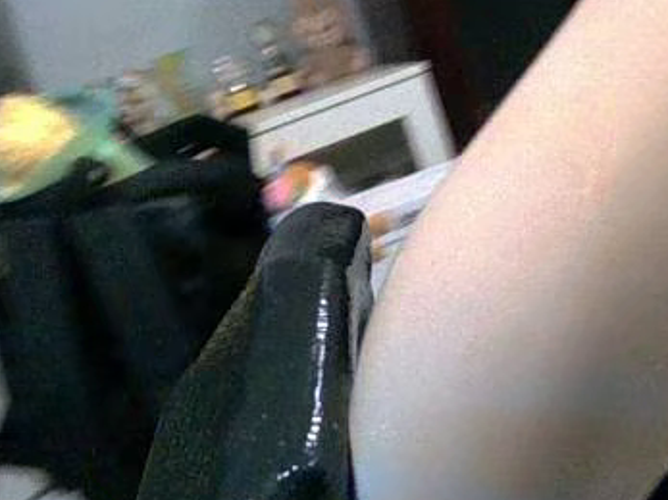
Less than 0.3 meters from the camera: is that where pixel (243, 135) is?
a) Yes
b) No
b
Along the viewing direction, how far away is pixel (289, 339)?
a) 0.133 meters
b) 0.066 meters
b
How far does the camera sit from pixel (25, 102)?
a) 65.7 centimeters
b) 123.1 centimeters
a
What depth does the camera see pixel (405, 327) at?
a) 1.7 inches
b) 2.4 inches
b
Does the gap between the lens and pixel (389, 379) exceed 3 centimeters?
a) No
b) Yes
b
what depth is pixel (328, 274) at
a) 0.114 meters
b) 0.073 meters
b
